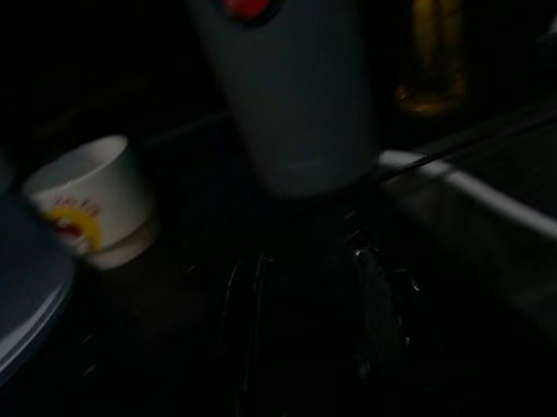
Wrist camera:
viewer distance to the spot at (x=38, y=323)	27.0 centimeters.
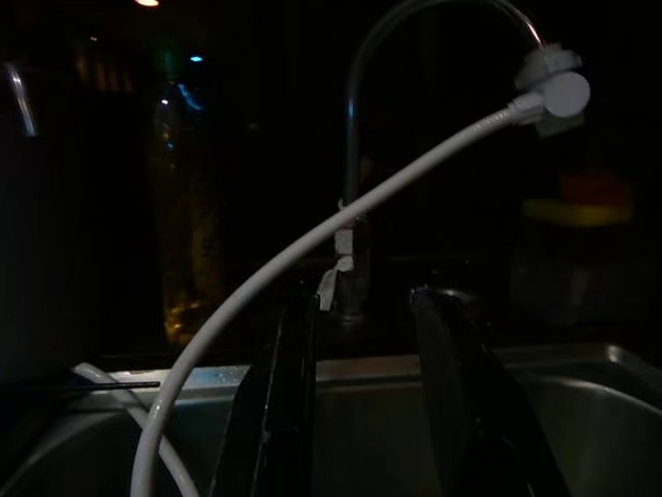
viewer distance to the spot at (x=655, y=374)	34.9 centimeters.
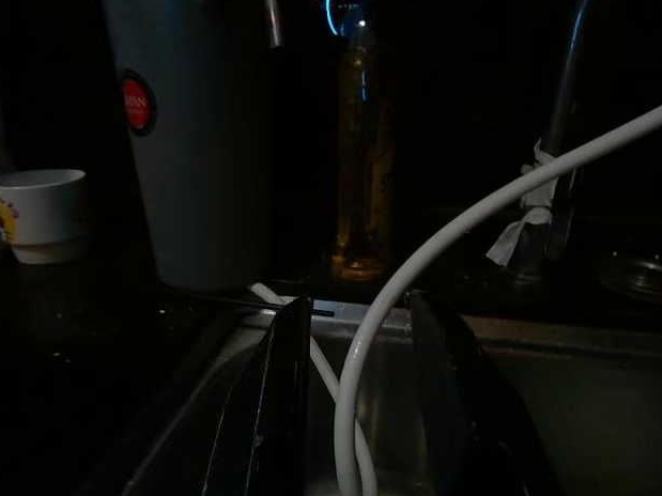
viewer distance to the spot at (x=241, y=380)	7.6 centimeters.
